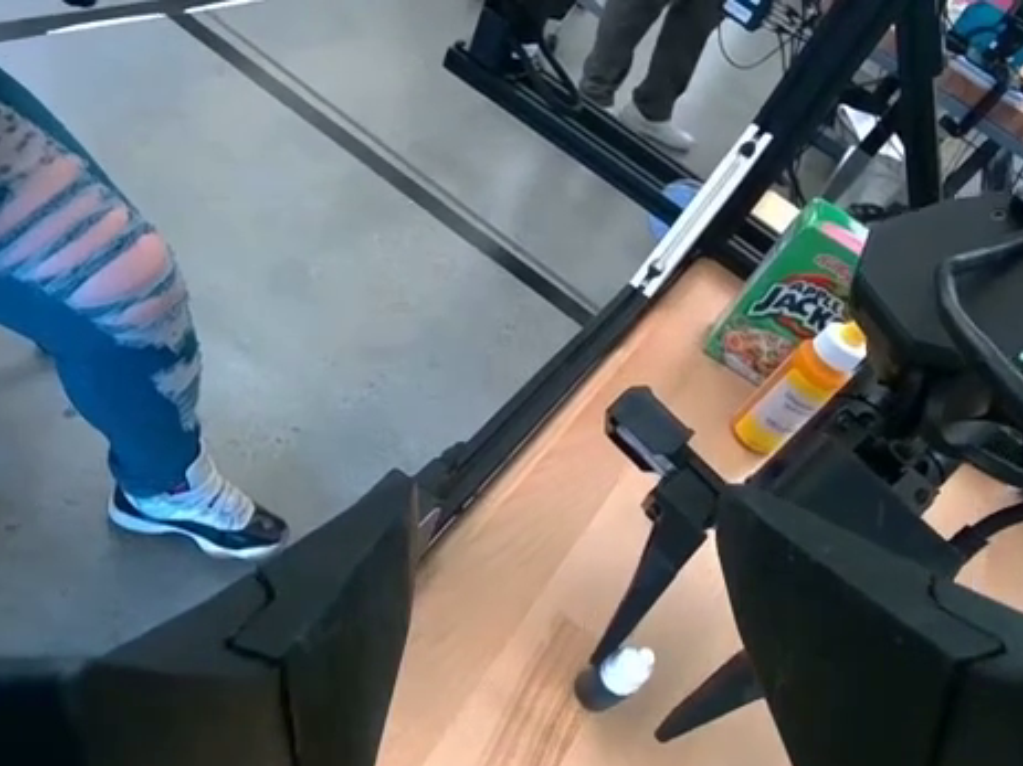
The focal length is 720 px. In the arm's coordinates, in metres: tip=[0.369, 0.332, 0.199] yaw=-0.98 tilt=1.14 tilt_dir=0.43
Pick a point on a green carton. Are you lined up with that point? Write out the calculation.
Green carton: at (794, 294)
Going straight down, the gripper lands: below the image
Error right in the image: about 0.230 m
Error up in the image: about 0.306 m
Image right, in the arm's axes = (cos(yaw), sin(yaw)) = (cos(-0.98), sin(-0.98)) = (0.557, -0.830)
Image up, in the arm's axes = (-sin(yaw), cos(yaw)) = (0.830, 0.557)
Move = error right * image right + error up * image up = 0.230 * (0.557, -0.830) + 0.306 * (0.830, 0.557) = (0.382, -0.020) m
New position = tip + move = (0.369, 0.332) + (0.382, -0.020) = (0.751, 0.312) m
Length of the move = sqrt(0.382^2 + (-0.020)^2) = 0.383 m
Lined up (within 0.02 m)? 0.383 >= 0.02, so no
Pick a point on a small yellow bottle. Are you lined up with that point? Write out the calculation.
Small yellow bottle: at (809, 376)
Going straight down, the gripper lands: below the image
Error right in the image: about 0.225 m
Error up in the image: about 0.237 m
Image right, in the arm's axes = (cos(yaw), sin(yaw)) = (cos(-0.98), sin(-0.98)) = (0.557, -0.830)
Image up, in the arm's axes = (-sin(yaw), cos(yaw)) = (0.830, 0.557)
Move = error right * image right + error up * image up = 0.225 * (0.557, -0.830) + 0.237 * (0.830, 0.557) = (0.322, -0.055) m
New position = tip + move = (0.369, 0.332) + (0.322, -0.055) = (0.691, 0.277) m
Length of the move = sqrt(0.322^2 + (-0.055)^2) = 0.327 m
Lined up (within 0.02 m)? 0.327 >= 0.02, so no
